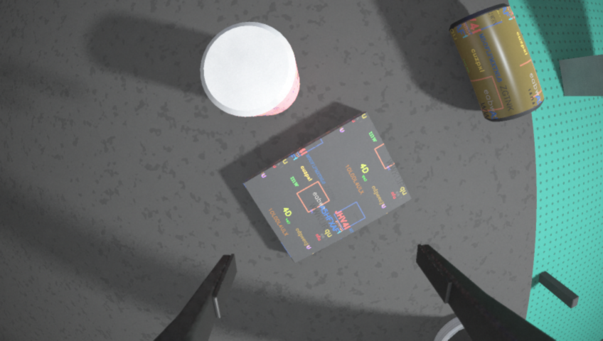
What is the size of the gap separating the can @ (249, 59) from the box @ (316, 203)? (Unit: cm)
4 centimetres
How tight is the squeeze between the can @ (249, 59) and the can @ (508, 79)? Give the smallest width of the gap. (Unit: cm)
16 centimetres
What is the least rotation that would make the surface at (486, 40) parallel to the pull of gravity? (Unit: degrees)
49°
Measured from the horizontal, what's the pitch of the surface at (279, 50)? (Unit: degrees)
0°
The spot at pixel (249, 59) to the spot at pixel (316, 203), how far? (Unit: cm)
17 centimetres
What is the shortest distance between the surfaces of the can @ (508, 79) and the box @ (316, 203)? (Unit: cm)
11 centimetres
